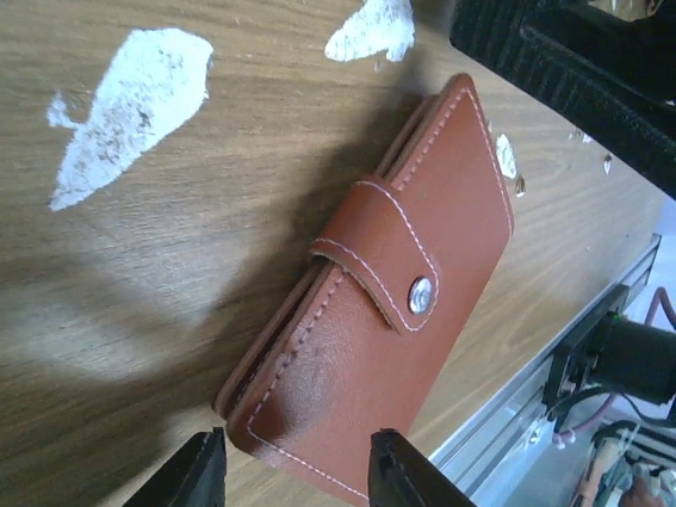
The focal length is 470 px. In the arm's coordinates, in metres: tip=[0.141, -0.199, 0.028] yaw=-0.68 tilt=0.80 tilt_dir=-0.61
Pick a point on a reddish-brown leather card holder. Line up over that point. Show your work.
Reddish-brown leather card holder: pixel (346, 363)
Where the gripper would land: (279, 447)
Offset right in the picture ≈ 0.024 m
Offset up in the picture ≈ 0.009 m
Picture right, in the arm's axes = (cos(yaw), sin(yaw)) = (cos(-0.68), sin(-0.68)) = (0.778, -0.629)
Picture up, in the arm's axes = (-sin(yaw), cos(yaw)) = (0.629, 0.778)
Move = offset right × picture right + offset up × picture up = 0.024 × (0.778, -0.629) + 0.009 × (0.629, 0.778) = (0.024, -0.008) m
Target = tip + move = (0.141, -0.199) + (0.024, -0.008) = (0.165, -0.207) m
Length of the move = √(0.024² + (-0.008)²) = 0.025 m
Lined up before the move (within 0.02 m)? 0.025 ≥ 0.02, so no
